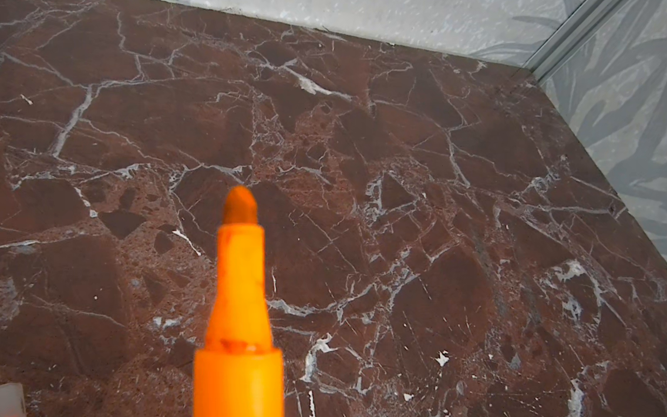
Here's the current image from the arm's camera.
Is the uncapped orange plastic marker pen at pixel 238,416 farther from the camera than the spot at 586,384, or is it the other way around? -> The spot at 586,384.
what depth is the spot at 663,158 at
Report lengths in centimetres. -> 67.6 cm.
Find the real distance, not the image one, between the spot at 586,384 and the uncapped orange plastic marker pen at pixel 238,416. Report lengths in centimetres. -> 43.3 cm.
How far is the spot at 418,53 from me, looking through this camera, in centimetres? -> 61.1 cm.
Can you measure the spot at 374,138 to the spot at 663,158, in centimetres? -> 45.4 cm.
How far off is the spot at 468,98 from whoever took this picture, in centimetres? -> 60.5 cm.
